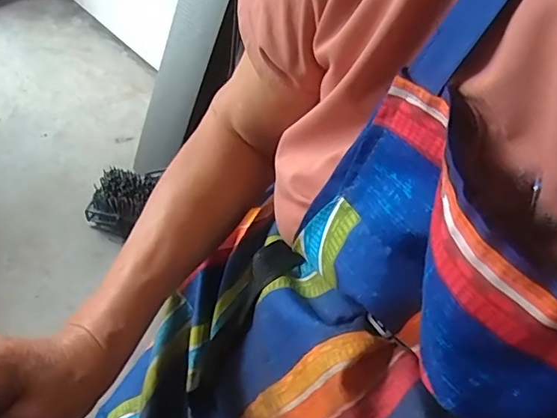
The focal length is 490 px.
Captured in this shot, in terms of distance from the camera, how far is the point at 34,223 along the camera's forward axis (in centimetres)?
114.8

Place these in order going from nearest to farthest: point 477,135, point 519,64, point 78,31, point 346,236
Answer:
point 519,64, point 477,135, point 346,236, point 78,31

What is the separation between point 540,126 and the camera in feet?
0.612

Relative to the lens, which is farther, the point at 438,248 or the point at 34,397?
the point at 34,397

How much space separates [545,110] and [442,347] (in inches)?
3.53

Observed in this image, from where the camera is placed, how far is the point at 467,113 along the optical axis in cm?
21.2

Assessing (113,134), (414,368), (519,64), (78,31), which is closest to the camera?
(519,64)

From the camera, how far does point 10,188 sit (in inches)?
47.58

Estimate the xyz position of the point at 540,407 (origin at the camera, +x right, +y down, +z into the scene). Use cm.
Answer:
(8.5, 6.6, 18.0)

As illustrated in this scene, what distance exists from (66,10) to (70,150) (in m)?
0.750

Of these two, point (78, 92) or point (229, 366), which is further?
point (78, 92)

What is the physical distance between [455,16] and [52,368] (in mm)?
267

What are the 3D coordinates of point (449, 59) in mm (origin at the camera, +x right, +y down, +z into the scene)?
(66, -60, 209)

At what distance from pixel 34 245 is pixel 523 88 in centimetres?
115.1

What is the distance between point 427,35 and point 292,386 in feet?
0.691

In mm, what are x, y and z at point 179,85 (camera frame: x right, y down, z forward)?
(-243, -297, 1164)

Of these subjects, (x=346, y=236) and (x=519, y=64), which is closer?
(x=519, y=64)

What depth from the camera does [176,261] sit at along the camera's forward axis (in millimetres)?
352

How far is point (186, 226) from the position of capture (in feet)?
1.177

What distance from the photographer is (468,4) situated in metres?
0.202

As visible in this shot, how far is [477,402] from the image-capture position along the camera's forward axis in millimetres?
190

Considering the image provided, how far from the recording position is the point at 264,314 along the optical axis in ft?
1.080

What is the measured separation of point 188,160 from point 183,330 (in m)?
0.164
